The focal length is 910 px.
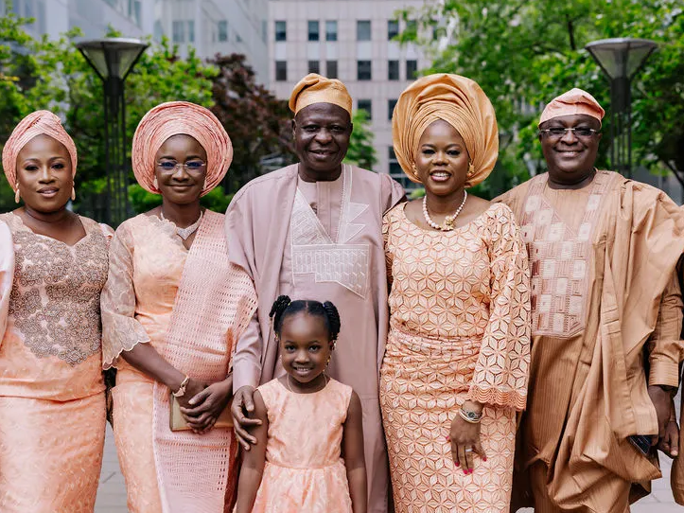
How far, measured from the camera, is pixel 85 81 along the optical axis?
46.7ft

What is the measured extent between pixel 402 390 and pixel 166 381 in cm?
87

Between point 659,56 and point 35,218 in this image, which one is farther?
point 659,56

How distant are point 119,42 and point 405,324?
22.7ft

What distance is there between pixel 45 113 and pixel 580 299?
6.89 feet

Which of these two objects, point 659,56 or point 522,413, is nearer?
point 522,413

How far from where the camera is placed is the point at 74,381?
3.41 m

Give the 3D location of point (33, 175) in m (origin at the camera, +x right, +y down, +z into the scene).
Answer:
(-1.12, -0.29, 3.38)

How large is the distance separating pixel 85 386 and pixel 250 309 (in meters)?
0.67

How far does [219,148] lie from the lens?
363 centimetres

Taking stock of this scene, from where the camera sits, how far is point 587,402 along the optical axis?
10.9 ft

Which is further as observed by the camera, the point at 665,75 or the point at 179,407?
the point at 665,75

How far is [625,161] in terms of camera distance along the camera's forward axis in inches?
375

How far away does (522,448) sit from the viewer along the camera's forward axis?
3621mm

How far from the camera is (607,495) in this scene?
3.43m

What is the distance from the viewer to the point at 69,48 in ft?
47.4

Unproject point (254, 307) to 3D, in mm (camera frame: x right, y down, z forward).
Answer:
(-334, 195, 3524)

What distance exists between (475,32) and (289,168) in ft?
47.0

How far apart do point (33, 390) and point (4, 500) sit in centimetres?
39

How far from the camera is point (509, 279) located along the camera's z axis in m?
3.21

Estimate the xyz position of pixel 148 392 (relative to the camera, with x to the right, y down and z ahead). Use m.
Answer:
(-0.73, 0.51, 3.48)
